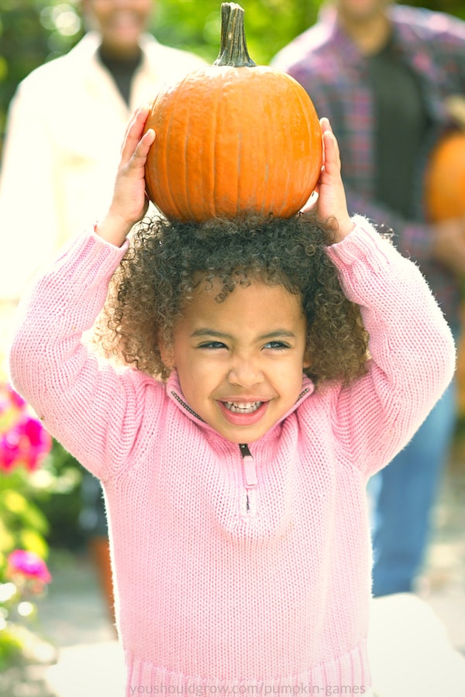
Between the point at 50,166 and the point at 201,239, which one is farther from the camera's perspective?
the point at 50,166

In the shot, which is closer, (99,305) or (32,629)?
(99,305)

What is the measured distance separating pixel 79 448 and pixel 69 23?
6919 mm

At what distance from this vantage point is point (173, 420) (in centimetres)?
232

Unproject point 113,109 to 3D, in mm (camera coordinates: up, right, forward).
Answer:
(1019, -507, 4246)

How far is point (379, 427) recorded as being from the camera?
2309 mm

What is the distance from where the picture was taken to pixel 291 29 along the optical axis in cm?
813

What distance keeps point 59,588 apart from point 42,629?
54 centimetres

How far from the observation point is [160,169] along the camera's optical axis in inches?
84.9

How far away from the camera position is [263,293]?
220 centimetres

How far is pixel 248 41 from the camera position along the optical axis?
790cm

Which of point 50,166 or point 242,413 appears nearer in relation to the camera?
point 242,413

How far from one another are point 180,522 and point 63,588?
130 inches

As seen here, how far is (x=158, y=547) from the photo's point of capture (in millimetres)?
2283

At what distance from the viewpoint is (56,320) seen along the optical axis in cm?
218

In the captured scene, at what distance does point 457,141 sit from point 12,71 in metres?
5.19

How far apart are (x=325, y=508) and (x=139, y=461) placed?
1.45 feet

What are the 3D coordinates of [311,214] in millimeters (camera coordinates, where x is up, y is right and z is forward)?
(300, 177, 2225)

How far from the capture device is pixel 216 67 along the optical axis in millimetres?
2188

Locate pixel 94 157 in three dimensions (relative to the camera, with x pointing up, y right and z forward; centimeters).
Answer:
(79, -57, 412)

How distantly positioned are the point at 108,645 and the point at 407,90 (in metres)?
2.52
